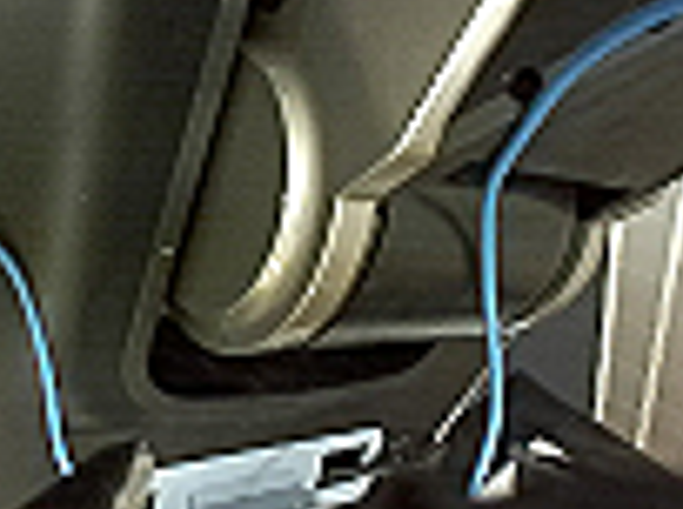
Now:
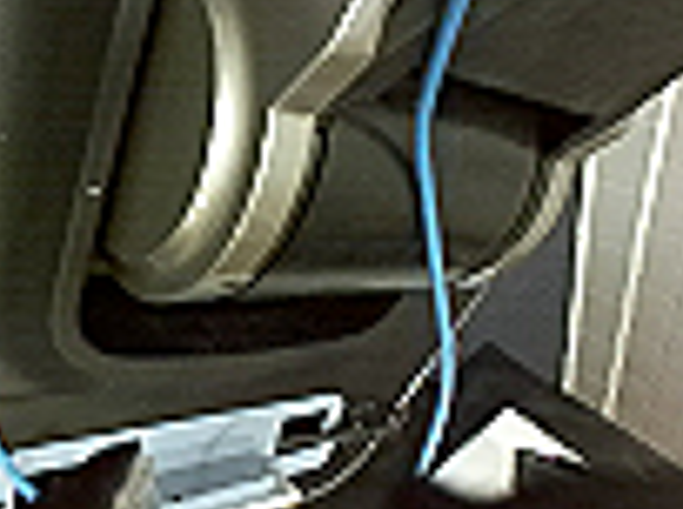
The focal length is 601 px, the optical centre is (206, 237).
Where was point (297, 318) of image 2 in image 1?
[342, 357]
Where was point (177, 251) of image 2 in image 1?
[247, 309]
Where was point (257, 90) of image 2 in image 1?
[328, 170]
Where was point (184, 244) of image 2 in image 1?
[254, 304]
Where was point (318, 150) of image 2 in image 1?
[378, 226]
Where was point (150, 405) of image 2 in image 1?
[205, 439]
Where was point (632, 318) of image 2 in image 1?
[666, 348]
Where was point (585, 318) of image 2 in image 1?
[615, 343]
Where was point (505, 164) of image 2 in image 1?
[548, 223]
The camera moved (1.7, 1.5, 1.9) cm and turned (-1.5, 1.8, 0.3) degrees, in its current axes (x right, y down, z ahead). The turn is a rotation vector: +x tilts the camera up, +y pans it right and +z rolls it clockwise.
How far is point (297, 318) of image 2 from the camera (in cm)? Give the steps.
Same point in image 1: (342, 357)
Lens distortion: small
Corrected for the turn = (342, 357) rotated by (1.5, -1.8, -0.3) degrees = (322, 339)
Disparity in x = 322 - 297 = 25 px
Pixels from centre = 322 - 206 = 116 px
Depth = (focal length * move right - pixels from centre * move ahead) / disparity = (601 * 1.7 - 116 * 1.9) / 25 = (1021.7 - 220.4) / 25 = 801.3 / 25 = 32.1 cm
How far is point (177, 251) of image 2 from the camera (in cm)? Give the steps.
Same point in image 1: (247, 309)
Lens distortion: small
Corrected for the turn = (247, 309) rotated by (1.5, -1.8, -0.3) degrees = (228, 293)
Disparity in x = 228 - 177 = 51 px
Pixels from centre = 228 - 206 = 22 px
Depth = (focal length * move right - pixels from centre * move ahead) / disparity = (601 * 1.7 - 22 * 1.9) / 51 = (1021.7 - 41.8) / 51 = 979.9 / 51 = 19.2 cm
